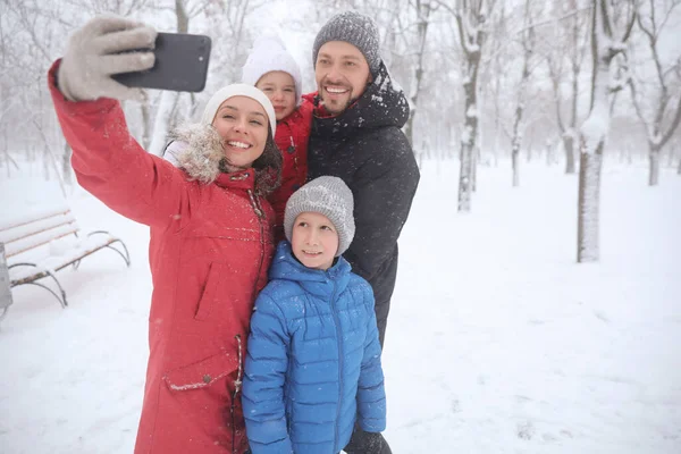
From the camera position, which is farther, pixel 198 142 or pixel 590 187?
pixel 590 187

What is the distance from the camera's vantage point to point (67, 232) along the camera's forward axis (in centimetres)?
601

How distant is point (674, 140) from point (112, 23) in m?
47.8

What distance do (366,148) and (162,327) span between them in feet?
3.90

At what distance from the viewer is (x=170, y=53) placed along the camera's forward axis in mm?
906

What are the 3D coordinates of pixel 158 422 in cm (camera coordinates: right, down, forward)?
(-68, 73, 135)

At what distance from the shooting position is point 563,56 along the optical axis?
1673 centimetres

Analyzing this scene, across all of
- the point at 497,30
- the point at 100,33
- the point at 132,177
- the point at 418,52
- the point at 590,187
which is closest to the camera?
the point at 100,33

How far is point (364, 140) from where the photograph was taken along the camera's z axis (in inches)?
71.6

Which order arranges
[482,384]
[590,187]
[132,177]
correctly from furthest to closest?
[590,187] → [482,384] → [132,177]

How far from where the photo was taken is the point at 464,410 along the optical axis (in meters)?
2.90

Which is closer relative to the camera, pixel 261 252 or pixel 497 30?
pixel 261 252

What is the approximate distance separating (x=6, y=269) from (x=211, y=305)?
4.07m

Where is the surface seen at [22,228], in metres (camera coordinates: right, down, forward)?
(-4.50, 0.02, 5.12)

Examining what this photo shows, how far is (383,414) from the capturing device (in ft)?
6.14

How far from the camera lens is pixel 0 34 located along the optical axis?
1527 cm

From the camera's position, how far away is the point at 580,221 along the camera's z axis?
607 centimetres

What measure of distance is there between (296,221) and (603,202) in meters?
15.4

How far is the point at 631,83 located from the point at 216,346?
1907 centimetres

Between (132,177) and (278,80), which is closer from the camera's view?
(132,177)

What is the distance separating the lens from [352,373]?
1.66m

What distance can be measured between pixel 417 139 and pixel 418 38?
105 ft

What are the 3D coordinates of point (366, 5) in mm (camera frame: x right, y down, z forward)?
(870, -7561, 12359)
